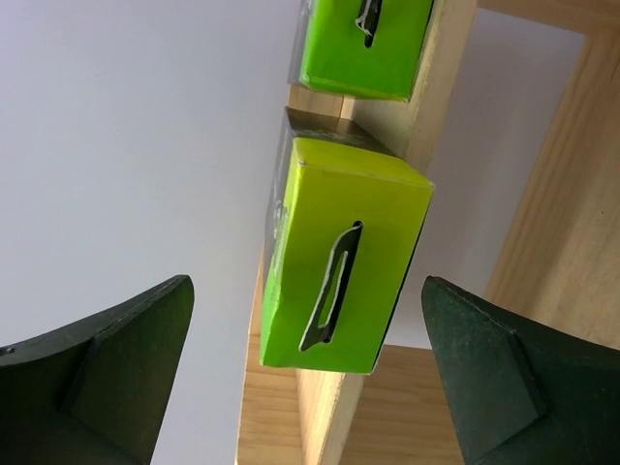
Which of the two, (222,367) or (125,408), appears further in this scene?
(222,367)

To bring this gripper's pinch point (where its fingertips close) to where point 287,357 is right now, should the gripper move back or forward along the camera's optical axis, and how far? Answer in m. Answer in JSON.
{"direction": "forward", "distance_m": 0.024}

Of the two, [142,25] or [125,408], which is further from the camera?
[142,25]

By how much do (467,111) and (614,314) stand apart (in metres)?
0.230

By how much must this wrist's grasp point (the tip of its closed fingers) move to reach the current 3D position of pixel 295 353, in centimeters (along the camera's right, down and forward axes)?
(-0.3, 3.7, 2.4)

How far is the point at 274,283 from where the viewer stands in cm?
17.7

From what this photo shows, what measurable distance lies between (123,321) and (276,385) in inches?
11.74

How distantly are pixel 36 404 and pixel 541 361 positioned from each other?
92mm

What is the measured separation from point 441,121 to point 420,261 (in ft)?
0.985

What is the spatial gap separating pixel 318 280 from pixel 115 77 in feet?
1.181

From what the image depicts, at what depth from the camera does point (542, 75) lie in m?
0.387

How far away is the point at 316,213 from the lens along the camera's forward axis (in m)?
0.147

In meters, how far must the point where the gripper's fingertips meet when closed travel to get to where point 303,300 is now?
0.017

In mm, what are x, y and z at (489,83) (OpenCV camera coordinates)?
(188, -152, 391)

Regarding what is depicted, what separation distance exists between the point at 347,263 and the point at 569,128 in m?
0.335

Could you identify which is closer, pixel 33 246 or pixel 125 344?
pixel 125 344

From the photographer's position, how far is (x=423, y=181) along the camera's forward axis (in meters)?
0.147

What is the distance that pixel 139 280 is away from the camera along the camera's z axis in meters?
0.453

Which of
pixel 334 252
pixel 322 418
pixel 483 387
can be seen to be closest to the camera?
pixel 483 387

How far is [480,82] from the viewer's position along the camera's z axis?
0.390 meters

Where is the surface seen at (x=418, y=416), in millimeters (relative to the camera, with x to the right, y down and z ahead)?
(106, 179, 366)

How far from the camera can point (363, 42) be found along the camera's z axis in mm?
174

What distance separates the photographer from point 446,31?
16.9 cm

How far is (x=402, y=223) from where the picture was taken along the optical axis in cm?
15.0

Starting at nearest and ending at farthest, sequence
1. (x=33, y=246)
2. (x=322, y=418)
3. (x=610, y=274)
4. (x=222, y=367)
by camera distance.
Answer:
1. (x=322, y=418)
2. (x=610, y=274)
3. (x=33, y=246)
4. (x=222, y=367)

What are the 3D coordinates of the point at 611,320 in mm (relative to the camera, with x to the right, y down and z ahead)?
(235, 69, 291)

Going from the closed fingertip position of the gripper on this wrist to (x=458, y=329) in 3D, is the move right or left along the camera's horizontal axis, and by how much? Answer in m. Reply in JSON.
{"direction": "right", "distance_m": 0.047}
